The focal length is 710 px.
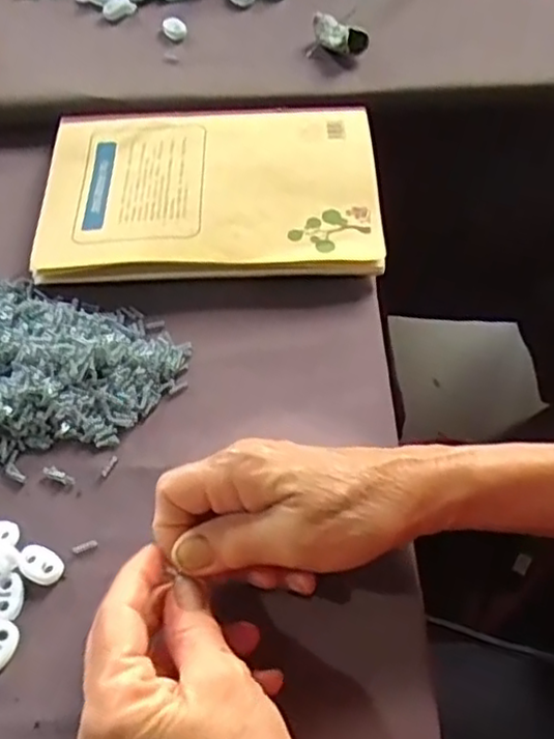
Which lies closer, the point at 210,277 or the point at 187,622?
the point at 187,622

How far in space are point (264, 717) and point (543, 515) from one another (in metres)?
0.141

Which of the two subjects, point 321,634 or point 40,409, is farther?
point 40,409

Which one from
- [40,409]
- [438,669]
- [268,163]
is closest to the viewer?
[40,409]

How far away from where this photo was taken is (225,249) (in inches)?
16.48

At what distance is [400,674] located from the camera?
0.300 metres

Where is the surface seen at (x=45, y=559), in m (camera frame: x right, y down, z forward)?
(-0.109, 0.089, 0.328)

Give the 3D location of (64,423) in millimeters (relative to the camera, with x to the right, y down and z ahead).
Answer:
(-110, 28, 366)

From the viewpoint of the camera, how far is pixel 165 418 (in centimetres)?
37.4

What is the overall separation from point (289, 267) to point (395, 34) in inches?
9.10

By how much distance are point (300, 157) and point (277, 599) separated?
276 mm

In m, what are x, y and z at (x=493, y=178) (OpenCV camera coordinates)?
(0.174, -0.154, 0.593)

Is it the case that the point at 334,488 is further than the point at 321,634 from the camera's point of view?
No

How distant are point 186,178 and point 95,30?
7.92 inches

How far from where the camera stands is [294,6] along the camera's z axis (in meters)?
0.568

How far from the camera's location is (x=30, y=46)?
0.557 meters

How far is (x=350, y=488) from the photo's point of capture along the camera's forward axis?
0.277 m

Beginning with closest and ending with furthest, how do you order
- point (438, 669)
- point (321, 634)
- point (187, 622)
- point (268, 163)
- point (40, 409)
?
1. point (187, 622)
2. point (321, 634)
3. point (40, 409)
4. point (438, 669)
5. point (268, 163)

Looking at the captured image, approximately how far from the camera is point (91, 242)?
42.6cm

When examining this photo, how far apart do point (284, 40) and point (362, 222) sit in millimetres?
197

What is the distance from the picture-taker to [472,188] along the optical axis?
604mm

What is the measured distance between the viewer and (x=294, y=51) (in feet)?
1.760
